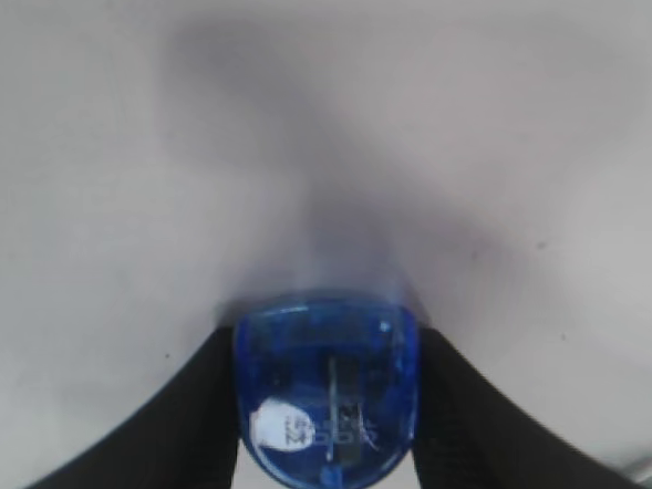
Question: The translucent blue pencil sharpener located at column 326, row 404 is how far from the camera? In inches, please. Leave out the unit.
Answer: 4.1

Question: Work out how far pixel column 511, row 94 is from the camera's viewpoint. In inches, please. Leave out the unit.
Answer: 3.9

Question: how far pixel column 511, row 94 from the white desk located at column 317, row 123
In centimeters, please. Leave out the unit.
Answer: 3.6

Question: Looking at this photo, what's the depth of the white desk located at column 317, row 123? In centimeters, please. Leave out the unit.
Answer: 9.9

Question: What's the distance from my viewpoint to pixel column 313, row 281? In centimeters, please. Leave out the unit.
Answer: 11.2

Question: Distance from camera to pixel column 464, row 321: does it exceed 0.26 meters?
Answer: No

